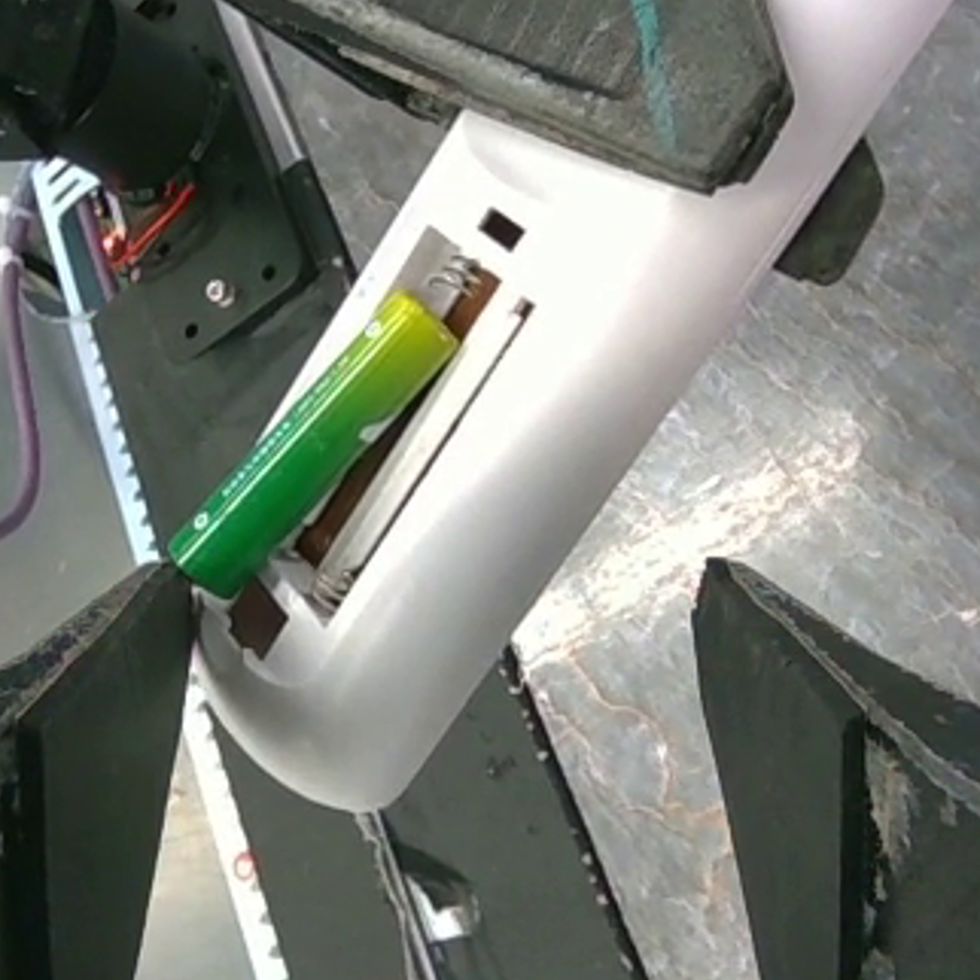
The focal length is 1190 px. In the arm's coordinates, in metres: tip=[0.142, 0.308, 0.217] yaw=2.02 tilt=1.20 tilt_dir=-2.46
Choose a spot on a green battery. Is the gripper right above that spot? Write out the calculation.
Green battery: pixel (391, 360)
Spot straight below the gripper: (439, 582)
Error right in the picture ≈ 0.004 m
Error up in the picture ≈ 0.024 m
Picture right, in the arm's axes = (cos(yaw), sin(yaw)) = (cos(2.02), sin(2.02)) = (-0.434, 0.901)
Picture up, in the arm's axes = (-sin(yaw), cos(yaw)) = (-0.901, -0.434)
Move = error right * picture right + error up * picture up = 0.004 * (-0.434, 0.901) + 0.024 * (-0.901, -0.434) = (-0.023, -0.007) m
Goal = tip + move = (0.142, 0.308) + (-0.023, -0.007) = (0.119, 0.301) m
Distance to move = sqrt((-0.023)^2 + (-0.007)^2) = 0.024 m
Lined up (within 0.02 m)? 0.024 >= 0.02, so no
